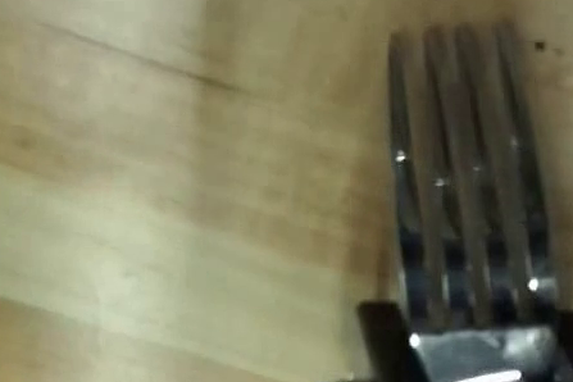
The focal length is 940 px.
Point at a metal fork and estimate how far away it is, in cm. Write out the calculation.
Pixel: (471, 215)
Opposite edges: (400, 262), (548, 251)
Size in the image = √((548 − 400)² + (262 − 251)²) = 148 px
Real size ≈ 2.5 cm
Depth = focal length × real size ÷ size in the image = 940 × 2.5 ÷ 148 = 15.9 cm
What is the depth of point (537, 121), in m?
0.165
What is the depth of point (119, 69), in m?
0.169
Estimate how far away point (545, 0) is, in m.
0.157
